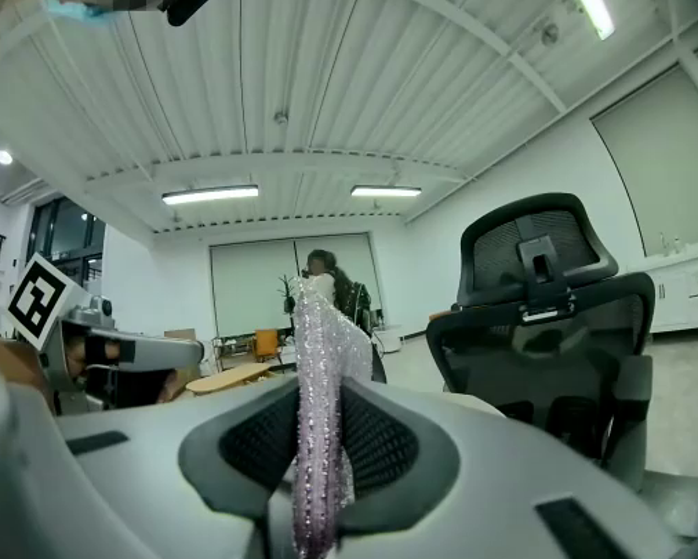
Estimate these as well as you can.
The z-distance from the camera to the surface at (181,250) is 3.27 m.
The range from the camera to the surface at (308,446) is 0.08 m.
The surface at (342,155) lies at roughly 2.42 m from the camera.
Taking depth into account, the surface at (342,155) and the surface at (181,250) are 3.43 m apart.
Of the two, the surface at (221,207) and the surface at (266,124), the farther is the surface at (221,207).
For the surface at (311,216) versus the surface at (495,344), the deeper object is the surface at (311,216).
